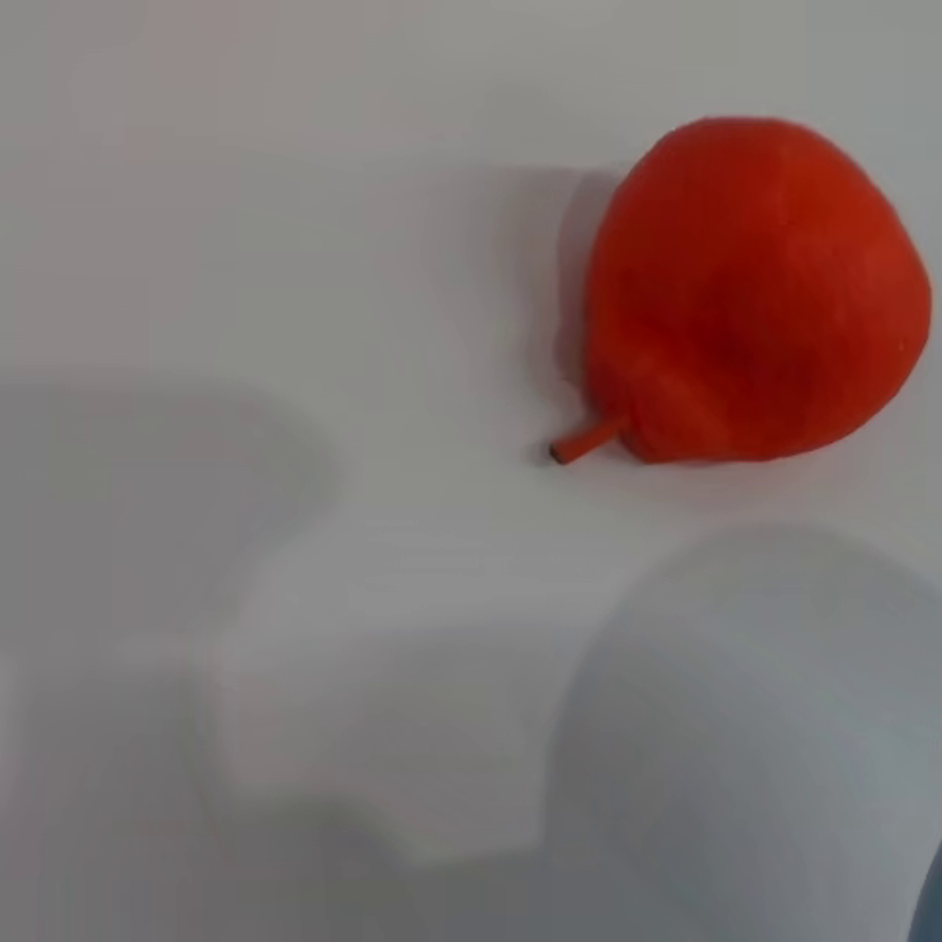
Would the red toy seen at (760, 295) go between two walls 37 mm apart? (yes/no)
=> No
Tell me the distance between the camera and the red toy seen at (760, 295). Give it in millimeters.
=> 265 mm
